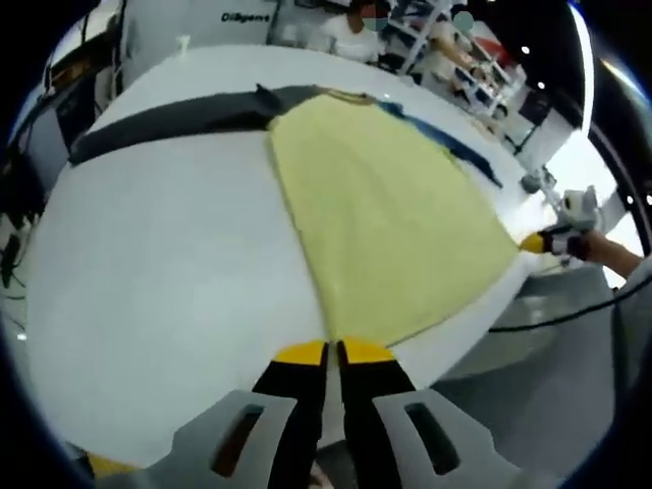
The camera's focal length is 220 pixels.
Question: How far away does the point at (291, 256) sit from the point where this was shot? (in cm) Number only.
Answer: 16.1

Question: Looking from the camera, how much further away is the point at (509, 232) than the point at (206, 202)? (in cm) Number only.
Answer: 18.3

Question: Would you say the point at (179, 233) or the point at (160, 334) is farther from the camera?
Answer: point at (179, 233)

